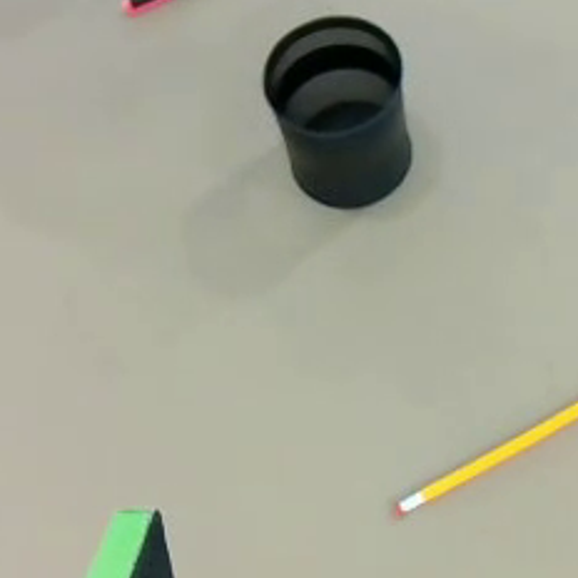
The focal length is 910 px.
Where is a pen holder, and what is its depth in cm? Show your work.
Location: (332, 78)
Opposite edges: (327, 18), (346, 209)
Span in the image = sqrt((346 - 327)^2 + (209 - 18)^2) = 192 px
Physical span: about 12.3 cm
Distance = focal length * physical span / span in the image = 910 * 12.3 / 192 = 58.3 cm
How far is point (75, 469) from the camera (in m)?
0.54
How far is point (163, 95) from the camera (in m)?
0.64
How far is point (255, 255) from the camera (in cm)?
58.4
